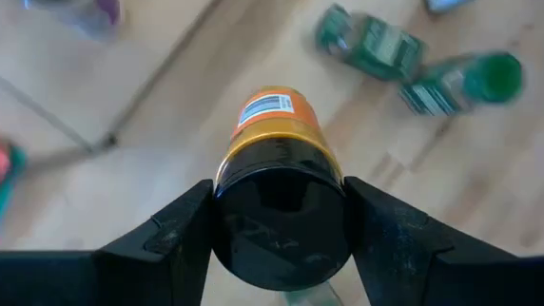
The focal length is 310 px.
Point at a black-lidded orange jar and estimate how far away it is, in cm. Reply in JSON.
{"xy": [281, 248], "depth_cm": 9.0}
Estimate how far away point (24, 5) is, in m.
0.27
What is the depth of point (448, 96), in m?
0.29
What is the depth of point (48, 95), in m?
0.28
